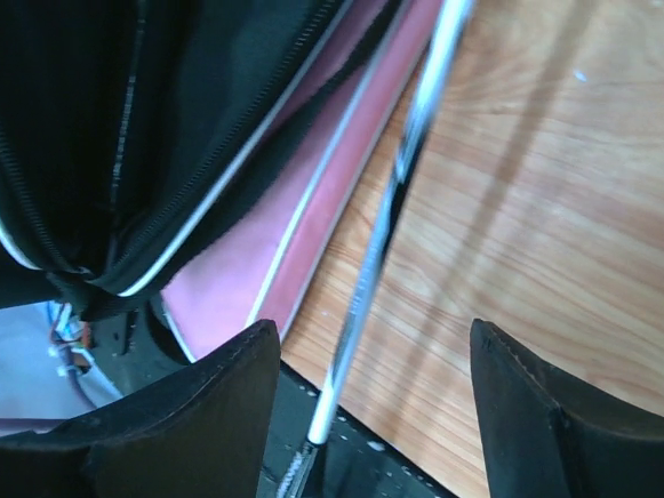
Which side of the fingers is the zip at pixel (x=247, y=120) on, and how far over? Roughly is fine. Left: 36 millimetres.
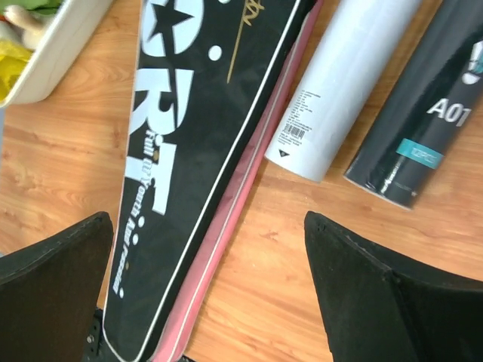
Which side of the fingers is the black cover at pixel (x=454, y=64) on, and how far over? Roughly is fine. Right: 197 millimetres.
